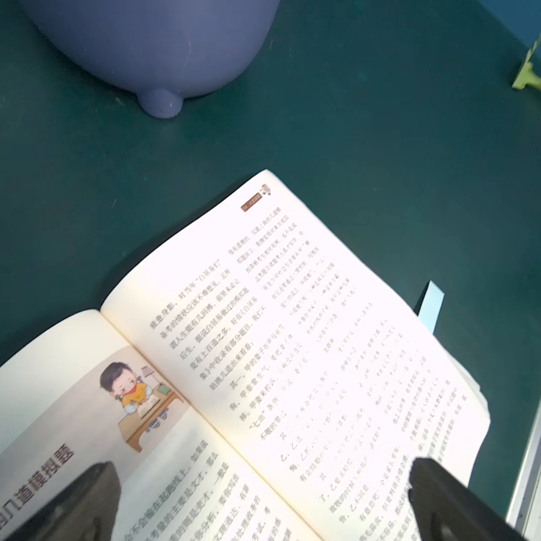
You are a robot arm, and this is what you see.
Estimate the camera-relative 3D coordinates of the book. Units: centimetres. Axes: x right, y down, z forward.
(-2.0, 7.0, 17.8)
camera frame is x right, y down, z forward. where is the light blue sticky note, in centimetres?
(14.9, 1.4, 26.8)
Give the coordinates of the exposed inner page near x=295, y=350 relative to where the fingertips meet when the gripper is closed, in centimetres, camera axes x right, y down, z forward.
(1.9, -0.6, 10.5)
